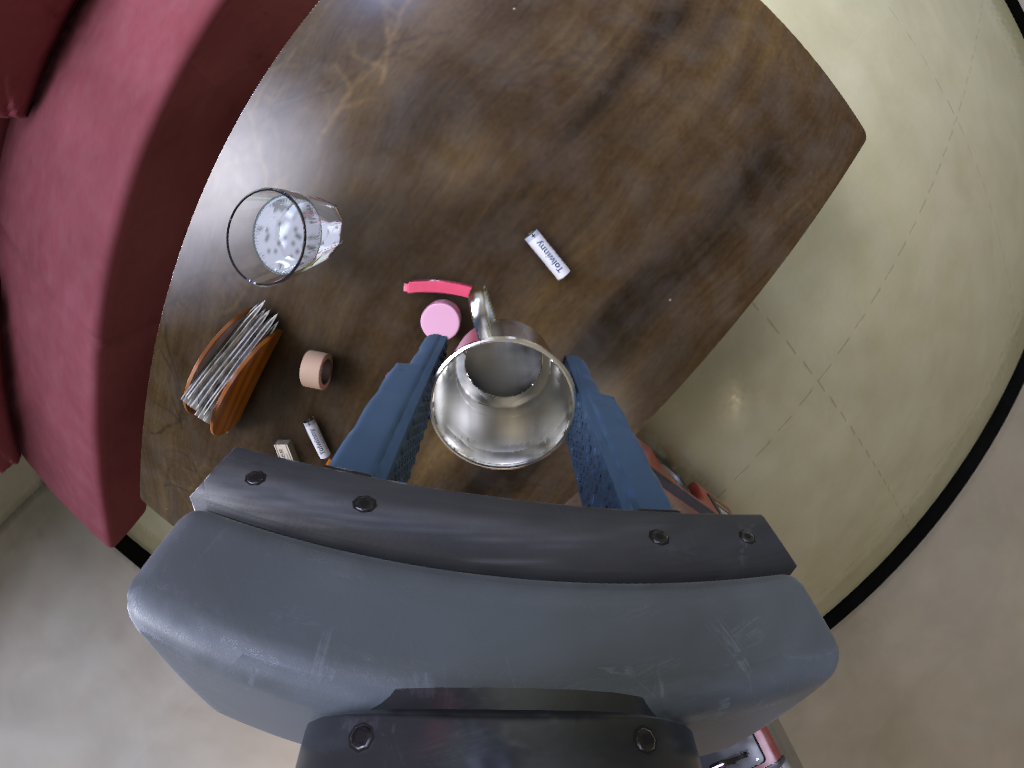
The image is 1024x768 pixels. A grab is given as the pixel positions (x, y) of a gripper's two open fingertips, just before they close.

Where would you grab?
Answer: [[208, 324], [267, 376]]

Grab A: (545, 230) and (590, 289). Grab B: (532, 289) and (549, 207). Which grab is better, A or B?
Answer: B

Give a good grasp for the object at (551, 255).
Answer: [[530, 266], [561, 242]]

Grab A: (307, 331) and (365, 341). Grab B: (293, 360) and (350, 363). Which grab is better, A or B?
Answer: B

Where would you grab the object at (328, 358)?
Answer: [[297, 362], [345, 368]]

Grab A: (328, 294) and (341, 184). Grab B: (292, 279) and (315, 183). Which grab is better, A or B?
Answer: B

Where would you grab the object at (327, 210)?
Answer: [[300, 183], [306, 280]]

